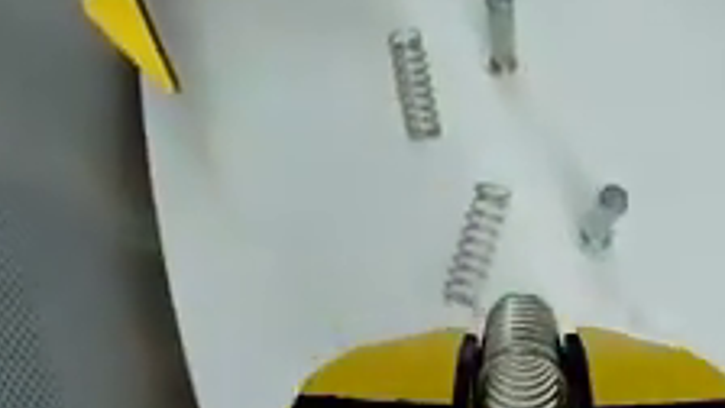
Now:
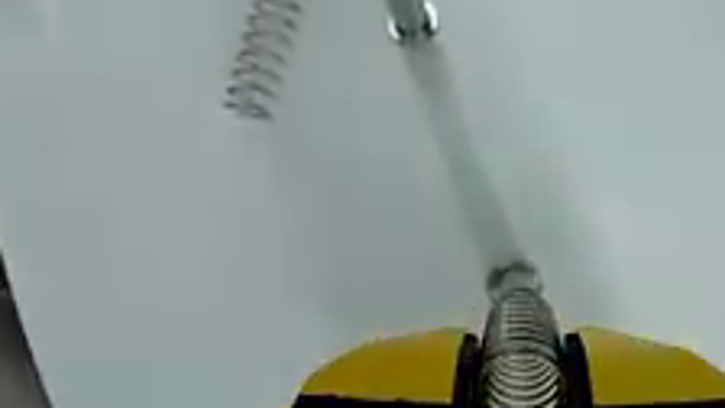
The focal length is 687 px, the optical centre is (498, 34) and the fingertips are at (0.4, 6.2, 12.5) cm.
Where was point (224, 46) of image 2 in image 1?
[441, 251]
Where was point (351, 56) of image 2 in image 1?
[544, 261]
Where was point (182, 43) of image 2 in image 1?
[398, 246]
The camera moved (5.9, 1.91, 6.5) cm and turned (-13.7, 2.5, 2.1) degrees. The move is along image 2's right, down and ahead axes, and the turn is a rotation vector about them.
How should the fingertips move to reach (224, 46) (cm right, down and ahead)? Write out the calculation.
In image 1: (441, 251)
Lens distortion: noticeable, but triangulation still works here
Without the rotation = (441, 251) rotated by (13.7, -2.5, -2.1) degrees = (419, 83)
Disparity in x = 419 - 224 = 195 px
Pixels from centre = 419 - 498 = -79 px
Depth = (focal length · move right - pixels from centre · move ahead) / disparity = (687 · 5.9 - (-79) · 6.5) / 195 = (4053.3 - (-513.5)) / 195 = 4566.8 / 195 = 23.4 cm
Right of the camera ≈ -9.9 cm
Down from the camera ≈ 0.5 cm
Offset = (right, down, depth) - fingertips = (-9.9, 0.5, 23.4) - (0.4, 6.2, 12.5) = (-10.3, -5.7, 10.9) cm
Between the fingers? no
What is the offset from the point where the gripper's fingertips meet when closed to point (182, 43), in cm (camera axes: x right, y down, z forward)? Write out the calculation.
In image 1: (398, 246)
Lens distortion: too large to triangulate
Depth by eye ≈ 22.6 cm
Right of the camera ≈ -11.2 cm
Down from the camera ≈ 0.3 cm
Offset = (right, down, depth) - fingertips = (-11.2, 0.3, 22.6) - (0.4, 6.2, 12.5) = (-11.6, -5.9, 10.1) cm
Between the fingers? no
